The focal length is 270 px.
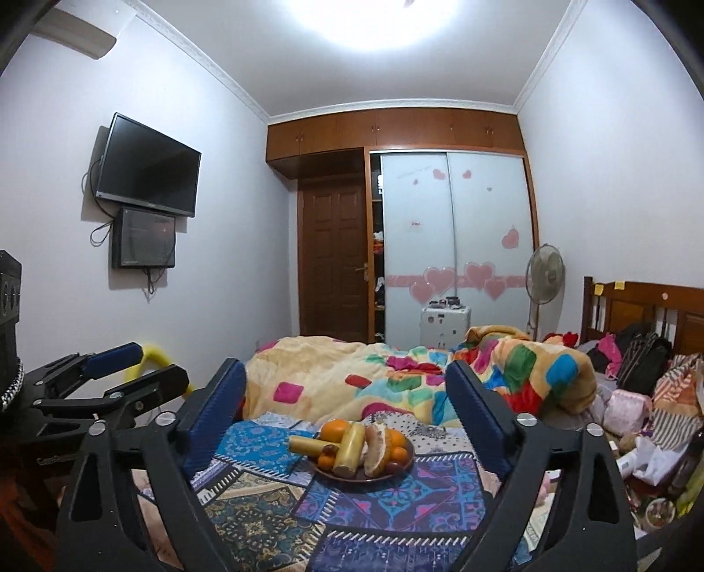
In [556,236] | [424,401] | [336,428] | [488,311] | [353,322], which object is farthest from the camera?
[353,322]

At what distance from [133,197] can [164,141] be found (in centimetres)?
39.7

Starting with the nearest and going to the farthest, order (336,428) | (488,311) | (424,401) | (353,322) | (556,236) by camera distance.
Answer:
(336,428)
(424,401)
(556,236)
(488,311)
(353,322)

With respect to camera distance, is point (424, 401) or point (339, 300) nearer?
point (424, 401)

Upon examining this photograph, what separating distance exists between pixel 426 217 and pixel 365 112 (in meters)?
1.191

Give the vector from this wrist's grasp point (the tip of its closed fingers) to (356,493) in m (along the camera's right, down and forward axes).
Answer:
(0.019, 0.277, 0.209)

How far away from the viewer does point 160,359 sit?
121.0 centimetres

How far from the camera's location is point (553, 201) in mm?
1598

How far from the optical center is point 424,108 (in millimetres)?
2086

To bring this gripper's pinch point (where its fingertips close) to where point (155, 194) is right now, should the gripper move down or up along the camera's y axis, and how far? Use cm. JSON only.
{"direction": "up", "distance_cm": 54.5}

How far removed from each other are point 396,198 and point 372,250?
0.516 metres

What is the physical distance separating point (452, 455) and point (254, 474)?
0.359 metres

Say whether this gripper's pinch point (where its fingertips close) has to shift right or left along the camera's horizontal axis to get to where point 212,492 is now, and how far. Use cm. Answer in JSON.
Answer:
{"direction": "left", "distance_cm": 21.1}

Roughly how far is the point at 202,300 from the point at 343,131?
6.384ft

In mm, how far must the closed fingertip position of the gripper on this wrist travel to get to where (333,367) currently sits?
929

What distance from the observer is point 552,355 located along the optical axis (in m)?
0.597

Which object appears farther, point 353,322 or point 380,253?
point 353,322

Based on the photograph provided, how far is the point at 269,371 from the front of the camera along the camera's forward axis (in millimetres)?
940

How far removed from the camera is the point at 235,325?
2048 mm

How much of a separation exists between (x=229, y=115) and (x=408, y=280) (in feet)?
6.854

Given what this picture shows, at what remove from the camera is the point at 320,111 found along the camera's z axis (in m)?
2.272

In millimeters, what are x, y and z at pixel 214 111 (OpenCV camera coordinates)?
(-987, -1378, 1567)

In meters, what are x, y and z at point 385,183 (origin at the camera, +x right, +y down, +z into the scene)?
(0.369, -0.971, 2.279)

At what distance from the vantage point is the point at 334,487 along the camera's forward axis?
35.7 centimetres

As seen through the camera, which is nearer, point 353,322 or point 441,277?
point 441,277

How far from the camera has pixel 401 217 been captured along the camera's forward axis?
226.8 cm

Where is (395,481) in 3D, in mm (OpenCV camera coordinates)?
(85, 311, 364)
